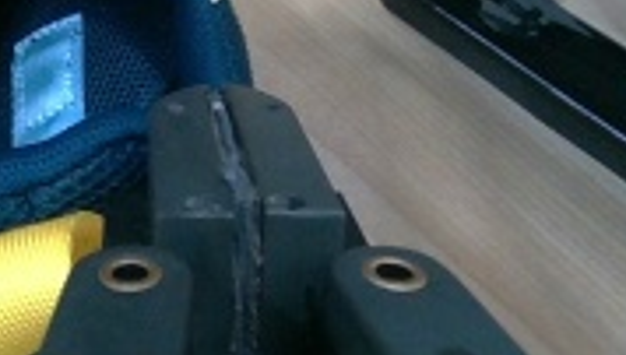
1. How far does the surface at (356, 89) sit from the surface at (585, 286) (millimetres)? Leave out the unit.
80
2. Is the surface at (550, 135) nearer to the camera than the surface at (110, 328), or the other way round?
surface at (110, 328)
3. Please report the distance between the lens and the surface at (385, 191). Give it in millimetres. Leave out the unit.
219
4. Who is nearer to the camera, the surface at (356, 89) or the surface at (219, 268)?
surface at (219, 268)
5. Estimate depth: the surface at (392, 131). Give it in millimetres. Leave out the unit.
230
